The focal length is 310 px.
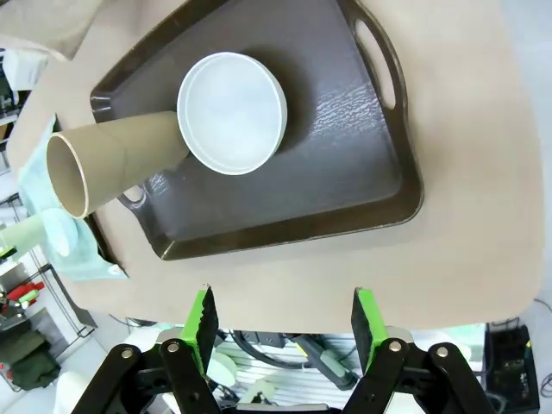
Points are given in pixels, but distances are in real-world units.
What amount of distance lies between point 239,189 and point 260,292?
0.512 ft

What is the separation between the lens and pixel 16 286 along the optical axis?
9.004ft

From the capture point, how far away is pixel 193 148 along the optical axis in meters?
0.303

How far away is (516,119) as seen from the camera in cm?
21.3

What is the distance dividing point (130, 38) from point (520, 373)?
5.603 feet

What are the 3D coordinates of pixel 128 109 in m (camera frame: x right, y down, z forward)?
(-0.210, -0.146, 0.395)

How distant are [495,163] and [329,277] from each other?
0.227 metres

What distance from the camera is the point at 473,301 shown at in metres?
0.300

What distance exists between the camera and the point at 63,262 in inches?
27.43

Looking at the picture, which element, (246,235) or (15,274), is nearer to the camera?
(246,235)

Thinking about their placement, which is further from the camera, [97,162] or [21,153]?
[21,153]

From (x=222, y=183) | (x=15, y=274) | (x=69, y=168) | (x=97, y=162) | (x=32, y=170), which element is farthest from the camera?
(x=15, y=274)

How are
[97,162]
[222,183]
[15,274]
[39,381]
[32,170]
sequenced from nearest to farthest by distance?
1. [97,162]
2. [222,183]
3. [32,170]
4. [39,381]
5. [15,274]

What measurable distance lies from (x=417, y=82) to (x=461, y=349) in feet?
1.590

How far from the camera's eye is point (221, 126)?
1.053ft

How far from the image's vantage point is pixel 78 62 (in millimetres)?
407

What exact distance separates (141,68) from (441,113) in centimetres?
35.7

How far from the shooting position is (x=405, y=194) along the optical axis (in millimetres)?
282

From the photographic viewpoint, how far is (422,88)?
0.243 m

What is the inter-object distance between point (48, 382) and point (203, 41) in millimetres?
4023

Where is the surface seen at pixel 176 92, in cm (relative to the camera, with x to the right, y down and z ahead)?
(-12.3, -14.6, 34.9)

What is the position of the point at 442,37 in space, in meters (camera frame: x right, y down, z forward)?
(0.143, -0.152, 0.214)

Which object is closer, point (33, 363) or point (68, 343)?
point (33, 363)
